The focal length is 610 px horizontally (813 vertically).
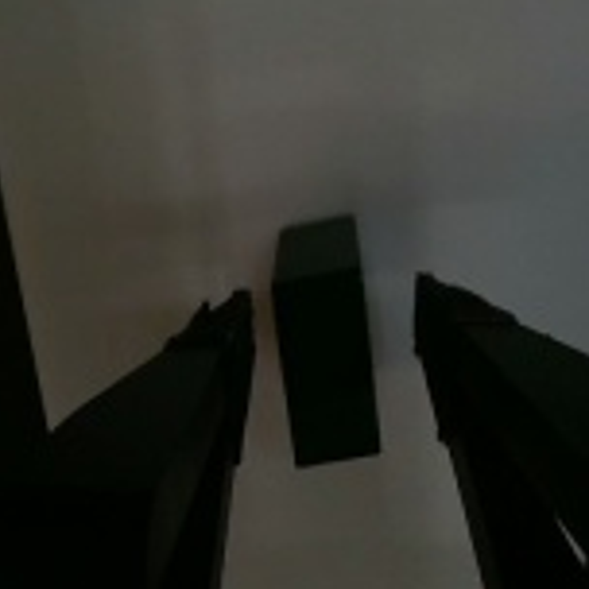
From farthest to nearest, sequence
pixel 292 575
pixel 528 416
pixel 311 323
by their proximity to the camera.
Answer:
1. pixel 292 575
2. pixel 311 323
3. pixel 528 416

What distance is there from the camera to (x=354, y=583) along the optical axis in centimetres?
19.4

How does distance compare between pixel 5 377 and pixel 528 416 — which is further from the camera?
pixel 5 377

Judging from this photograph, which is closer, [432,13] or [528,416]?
[528,416]

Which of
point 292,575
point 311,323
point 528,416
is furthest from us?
point 292,575

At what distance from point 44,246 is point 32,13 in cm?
4.7

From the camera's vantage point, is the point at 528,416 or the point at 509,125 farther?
the point at 509,125

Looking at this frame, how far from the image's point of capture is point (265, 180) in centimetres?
16.2

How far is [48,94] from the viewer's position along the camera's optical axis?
0.515 feet

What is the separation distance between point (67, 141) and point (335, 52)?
73 millimetres

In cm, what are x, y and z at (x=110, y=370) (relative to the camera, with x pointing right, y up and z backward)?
(-5.3, -1.6, -17.7)

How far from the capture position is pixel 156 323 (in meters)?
0.173

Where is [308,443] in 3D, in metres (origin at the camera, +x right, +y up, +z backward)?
(0.003, -0.027, -0.152)

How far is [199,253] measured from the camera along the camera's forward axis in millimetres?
168

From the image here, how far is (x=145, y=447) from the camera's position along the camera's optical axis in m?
0.085

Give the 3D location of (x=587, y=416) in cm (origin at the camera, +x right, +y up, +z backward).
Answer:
(4.0, -1.3, -8.3)

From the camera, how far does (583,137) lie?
0.156 metres

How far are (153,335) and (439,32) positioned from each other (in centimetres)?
10.0

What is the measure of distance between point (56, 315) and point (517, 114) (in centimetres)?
13.4

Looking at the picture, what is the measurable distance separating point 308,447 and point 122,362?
0.060 meters

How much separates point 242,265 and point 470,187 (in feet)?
0.210

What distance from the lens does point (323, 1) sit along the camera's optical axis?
14.9cm

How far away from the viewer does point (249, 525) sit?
0.191 m
